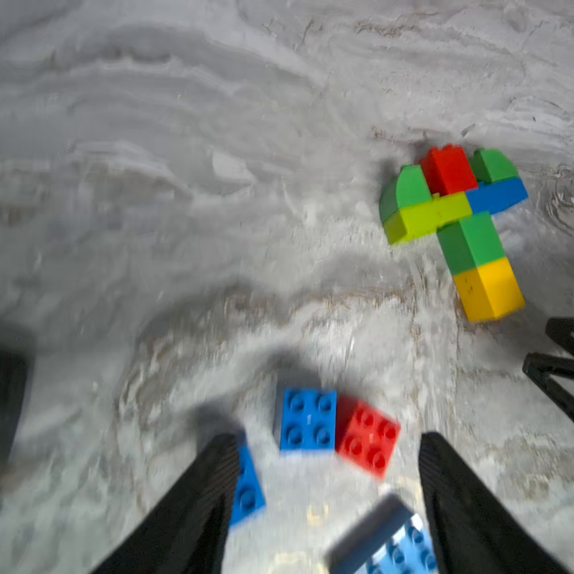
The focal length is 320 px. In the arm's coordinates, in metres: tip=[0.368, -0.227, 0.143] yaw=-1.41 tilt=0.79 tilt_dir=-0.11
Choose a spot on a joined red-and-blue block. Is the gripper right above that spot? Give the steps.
Joined red-and-blue block: pixel (307, 415)
Spot straight below the gripper: (289, 416)
Gap right in the image ~ 0.010 m
Gap up in the image ~ -0.001 m
Image right, in the arm's axes = (cos(yaw), sin(yaw)) = (cos(-1.41), sin(-1.41)) = (0.160, -0.987)
Image up, in the arm's axes = (-sin(yaw), cos(yaw)) = (0.987, 0.160)
Move = gap right * image right + gap up * image up = 0.010 * (0.160, -0.987) + (-0.001) * (0.987, 0.160) = (0.001, -0.010) m
New position = tip + move = (0.368, -0.227) + (0.001, -0.010) = (0.369, -0.237) m
Distance to move = sqrt(0.001**2 + (-0.010)**2) = 0.010 m
Lined up (within 0.02 m)? 0.010 < 0.02, so yes
